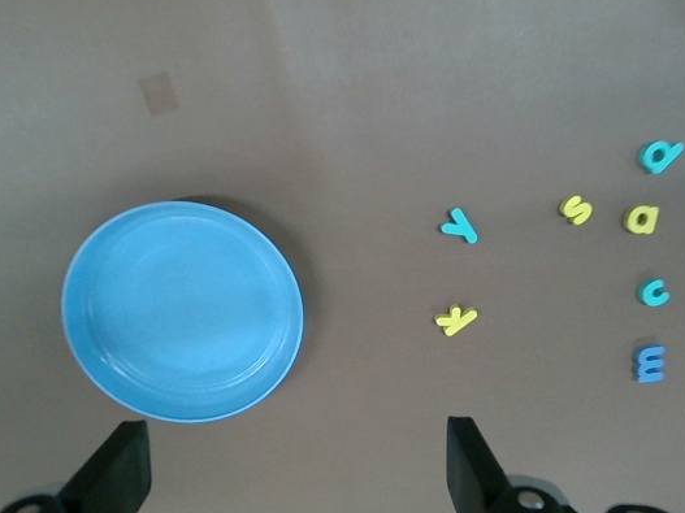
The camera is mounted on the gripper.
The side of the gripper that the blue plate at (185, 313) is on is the left.
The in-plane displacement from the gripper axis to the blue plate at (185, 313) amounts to 117 millimeters left and 27 millimeters down.
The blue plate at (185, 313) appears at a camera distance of 437 millimeters.
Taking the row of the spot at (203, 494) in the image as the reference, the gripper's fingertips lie above it.
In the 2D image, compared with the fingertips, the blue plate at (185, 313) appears higher.
